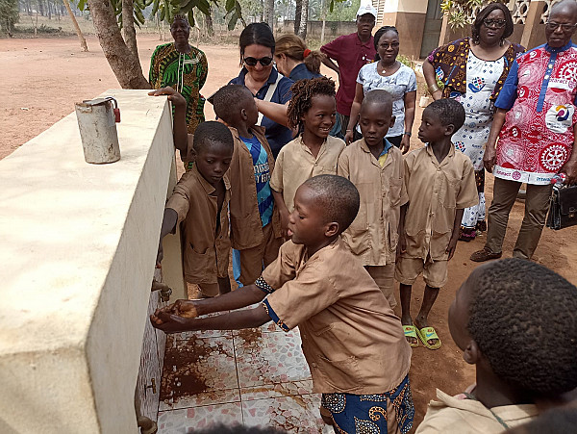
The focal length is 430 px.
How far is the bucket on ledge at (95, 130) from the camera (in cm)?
129.8
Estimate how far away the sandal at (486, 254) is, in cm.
407.0
